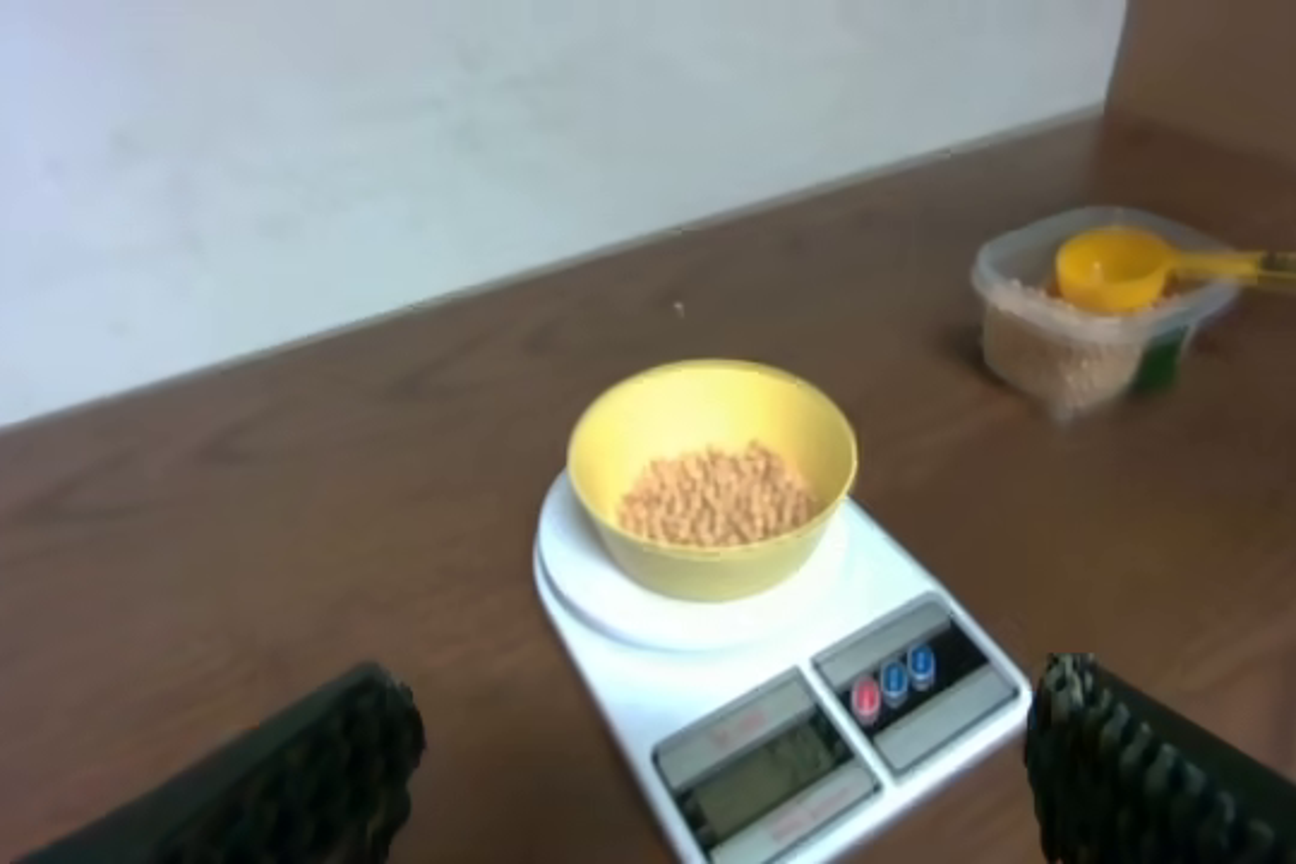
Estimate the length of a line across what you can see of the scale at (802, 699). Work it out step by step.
Real size ≈ 15.2 cm
Edge pixels: (603, 717), (908, 554)
Apparent size = sqrt((908 - 603)^2 + (717 - 554)^2) = 346 px
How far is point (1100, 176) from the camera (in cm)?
78.5
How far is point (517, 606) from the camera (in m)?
0.364
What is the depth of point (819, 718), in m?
0.299
